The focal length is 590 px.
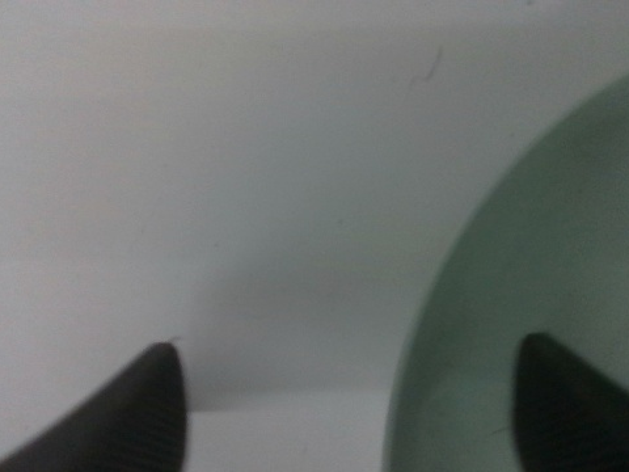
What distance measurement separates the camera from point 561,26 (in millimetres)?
154

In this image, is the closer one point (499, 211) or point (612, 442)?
point (612, 442)

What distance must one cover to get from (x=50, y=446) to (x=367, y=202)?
0.091 metres

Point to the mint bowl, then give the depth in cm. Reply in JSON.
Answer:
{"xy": [592, 236], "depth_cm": 14.3}

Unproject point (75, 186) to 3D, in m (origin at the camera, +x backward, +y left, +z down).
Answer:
(-0.153, 0.061, -0.012)

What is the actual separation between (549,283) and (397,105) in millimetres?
58

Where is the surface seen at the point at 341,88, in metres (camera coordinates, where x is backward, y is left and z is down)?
(-0.154, -0.007, -0.038)

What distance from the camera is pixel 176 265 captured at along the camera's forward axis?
0.487ft

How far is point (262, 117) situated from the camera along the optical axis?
0.154 m

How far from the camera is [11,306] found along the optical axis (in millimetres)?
148

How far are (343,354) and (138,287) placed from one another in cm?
5.3

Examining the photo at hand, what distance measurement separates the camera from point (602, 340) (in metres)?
0.140

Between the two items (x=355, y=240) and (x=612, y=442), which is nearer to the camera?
(x=612, y=442)

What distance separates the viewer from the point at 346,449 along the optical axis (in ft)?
0.460

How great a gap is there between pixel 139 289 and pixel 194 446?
1.58 inches

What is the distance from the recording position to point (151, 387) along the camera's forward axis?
0.101m

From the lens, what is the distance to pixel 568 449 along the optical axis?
95 millimetres
